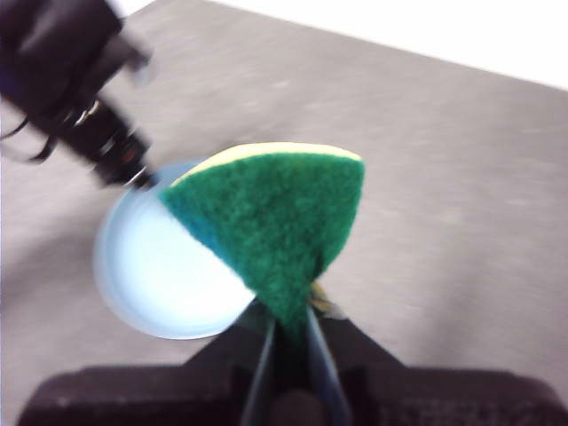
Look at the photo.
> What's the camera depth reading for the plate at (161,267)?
It's about 46.8 centimetres away.
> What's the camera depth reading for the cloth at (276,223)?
It's about 9.9 centimetres away.
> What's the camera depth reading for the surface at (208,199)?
It's about 9.9 centimetres away.
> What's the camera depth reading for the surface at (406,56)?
It's about 72.6 centimetres away.
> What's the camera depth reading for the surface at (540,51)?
It's about 62.7 centimetres away.
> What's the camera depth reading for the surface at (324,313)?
It's about 10.4 centimetres away.
